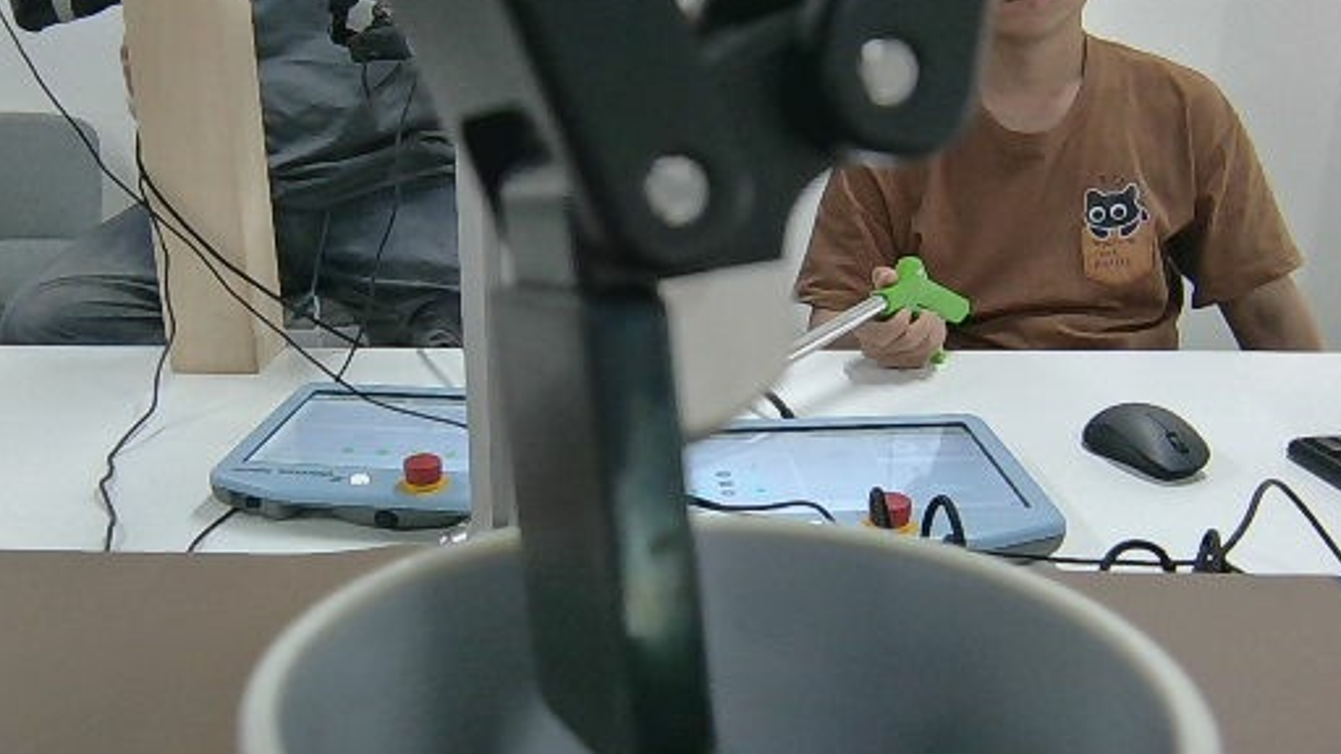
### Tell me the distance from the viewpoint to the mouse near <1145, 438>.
985mm from the camera.

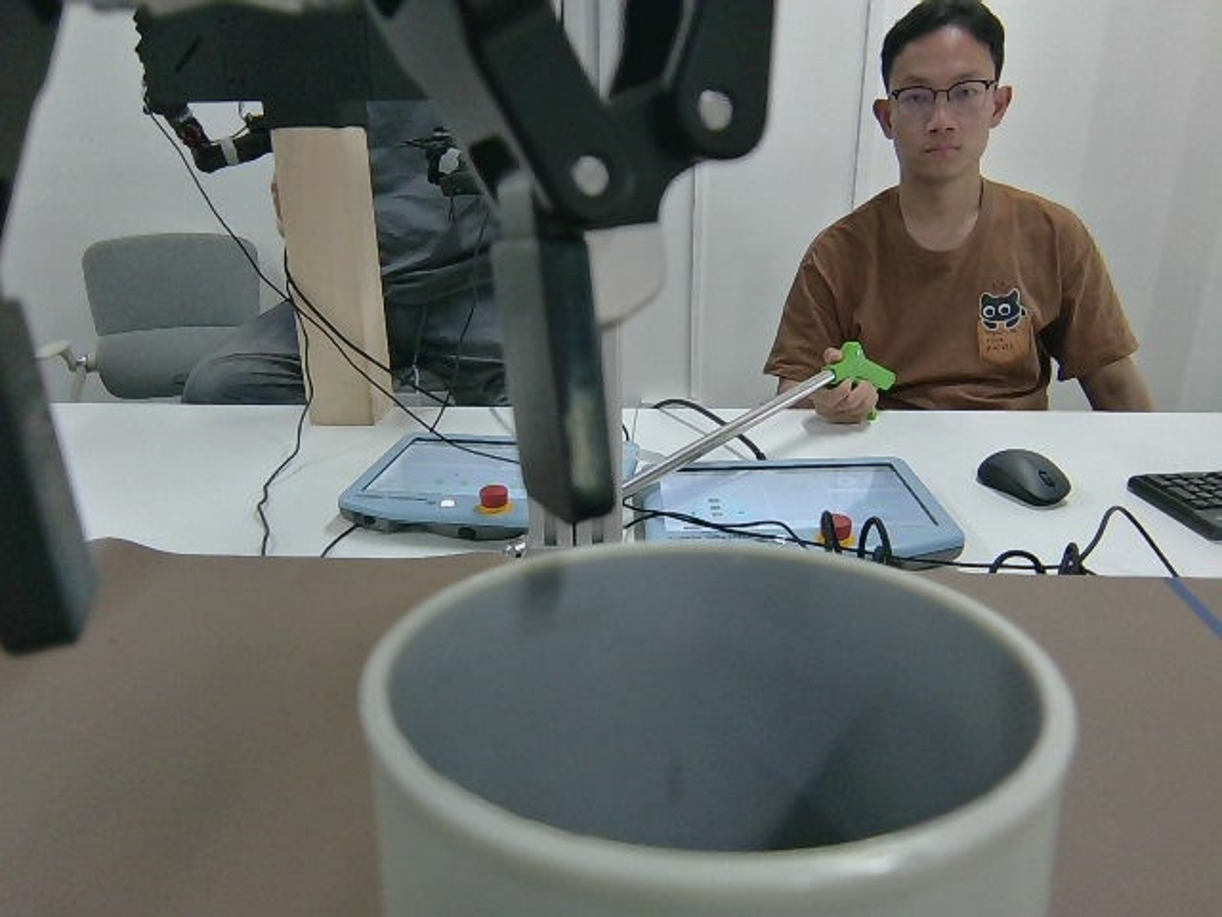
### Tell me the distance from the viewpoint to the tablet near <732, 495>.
924mm from the camera.

